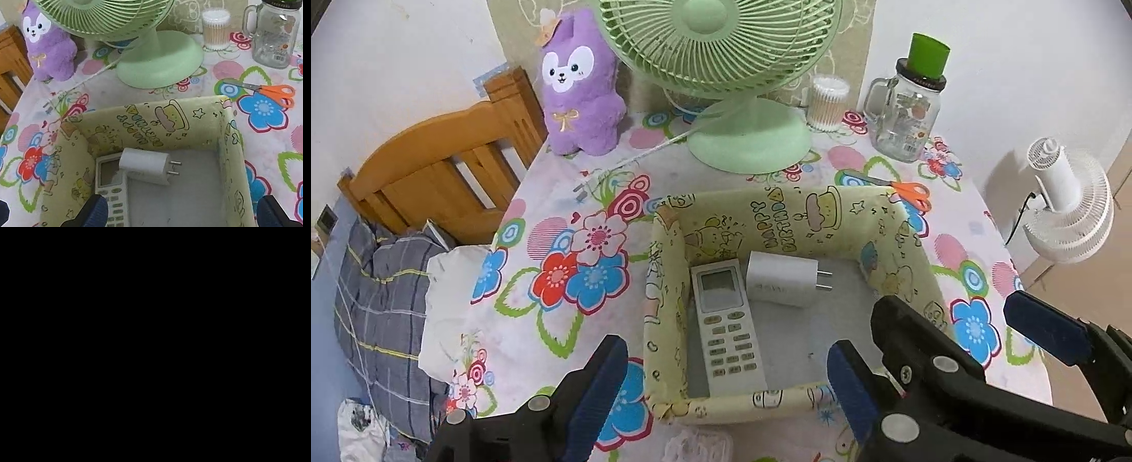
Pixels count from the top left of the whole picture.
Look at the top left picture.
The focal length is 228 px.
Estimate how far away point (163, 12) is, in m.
0.260
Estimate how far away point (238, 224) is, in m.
0.179
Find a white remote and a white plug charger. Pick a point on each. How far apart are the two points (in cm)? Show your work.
White remote: at (113, 199), depth ≈ 26.0 cm
White plug charger: at (146, 165), depth ≈ 25.3 cm
Difference in the image plane ≈ 6.1 cm
Depth difference = 26.0 - 25.3 = 0.7 cm
Total distance = √(difference in the image plane² + depth difference²) = √(6.1² + 0.7²) = 6.1 cm
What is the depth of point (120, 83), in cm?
41.8
